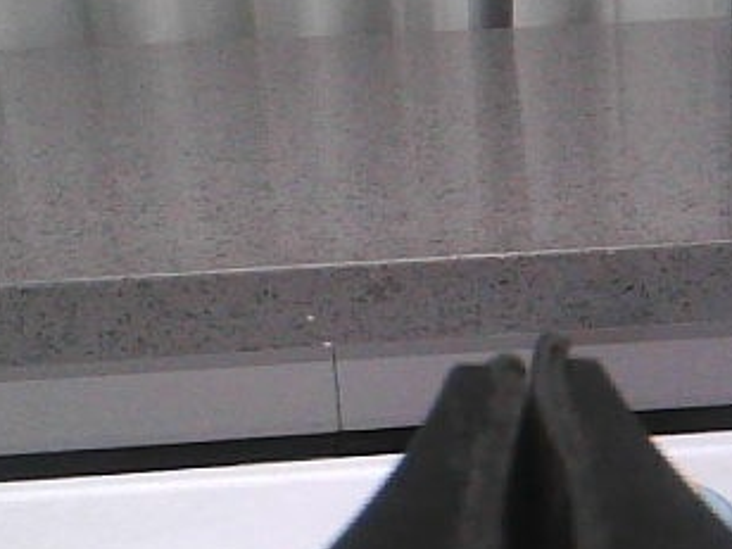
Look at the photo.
(1) Using depth, how far is the surface at x=96, y=467 from the surface at x=476, y=303, in mm?
Solution: 197 millimetres.
(2) farther from camera: the surface at x=96, y=467 than the surface at x=393, y=543?
Solution: Yes.
(3) Measure the straight-line distance from the surface at x=307, y=231 to the surface at x=312, y=303. Report lengths in mm.
Solution: 53 millimetres.
(4) nearer the camera? the surface at x=680, y=486 or the surface at x=476, y=303
Solution: The surface at x=680, y=486.
